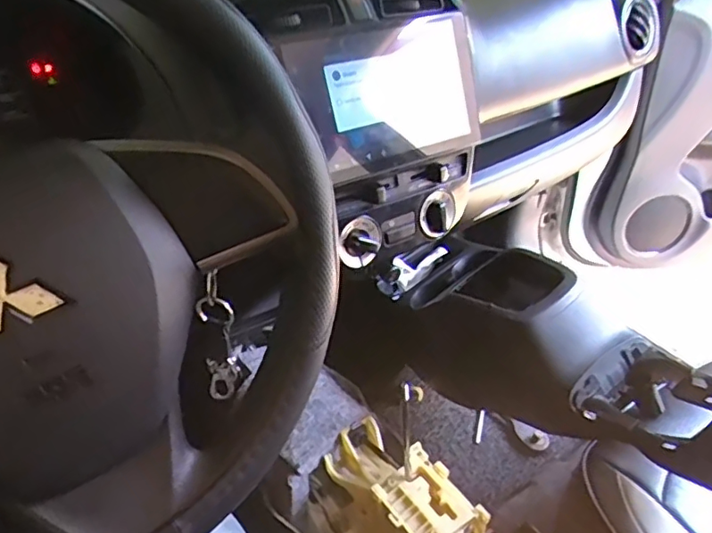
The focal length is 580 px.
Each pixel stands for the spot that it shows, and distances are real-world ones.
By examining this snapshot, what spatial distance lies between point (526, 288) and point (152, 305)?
0.672 metres

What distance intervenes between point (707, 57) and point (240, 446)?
95.2cm

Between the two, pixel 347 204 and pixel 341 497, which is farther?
pixel 341 497

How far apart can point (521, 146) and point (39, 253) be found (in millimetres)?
906

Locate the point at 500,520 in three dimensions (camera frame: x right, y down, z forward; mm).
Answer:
(214, 376, 856)

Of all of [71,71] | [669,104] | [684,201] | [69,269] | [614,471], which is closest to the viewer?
[69,269]

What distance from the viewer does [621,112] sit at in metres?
0.888

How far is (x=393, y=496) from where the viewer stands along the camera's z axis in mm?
661

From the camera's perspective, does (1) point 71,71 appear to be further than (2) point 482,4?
No

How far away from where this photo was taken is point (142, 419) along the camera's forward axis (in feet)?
1.040

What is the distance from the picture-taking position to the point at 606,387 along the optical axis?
70.5 centimetres

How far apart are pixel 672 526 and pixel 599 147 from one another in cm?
63.9

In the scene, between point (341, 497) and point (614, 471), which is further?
point (341, 497)

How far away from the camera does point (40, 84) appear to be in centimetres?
52.0

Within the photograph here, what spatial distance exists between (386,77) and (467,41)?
0.126 metres

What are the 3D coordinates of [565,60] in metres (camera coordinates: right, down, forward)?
(0.297, -0.293, 0.821)

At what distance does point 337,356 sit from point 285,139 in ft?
2.682

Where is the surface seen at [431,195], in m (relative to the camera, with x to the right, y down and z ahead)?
(0.079, -0.074, 0.606)

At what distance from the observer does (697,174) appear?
119.9cm

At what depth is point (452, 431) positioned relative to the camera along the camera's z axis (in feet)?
3.305

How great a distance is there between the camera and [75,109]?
54.1 centimetres

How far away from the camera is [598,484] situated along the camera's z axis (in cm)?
61.9

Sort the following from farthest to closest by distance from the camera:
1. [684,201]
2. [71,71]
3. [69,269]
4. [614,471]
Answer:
[684,201] → [614,471] → [71,71] → [69,269]
